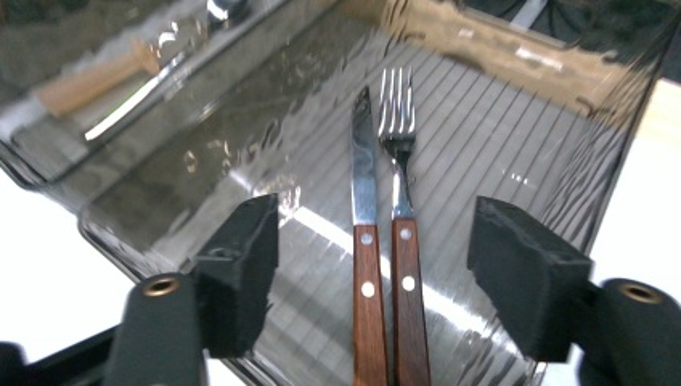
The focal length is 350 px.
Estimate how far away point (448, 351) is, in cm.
16.7
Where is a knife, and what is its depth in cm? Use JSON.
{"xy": [367, 288], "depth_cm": 16.9}
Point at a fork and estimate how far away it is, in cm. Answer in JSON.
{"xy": [399, 111], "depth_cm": 24.1}
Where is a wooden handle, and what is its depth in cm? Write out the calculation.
Position in the image: (367, 316)
Endpoints: (354, 305), (381, 305)
Span in pixels = 381 − 354 = 27 px
True span ≈ 1.3 cm
Distance from the camera = focal length × true span ÷ span in pixels = 350 × 1.3 ÷ 27 = 16.9 cm
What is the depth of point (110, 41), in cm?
28.6
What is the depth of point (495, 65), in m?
0.253
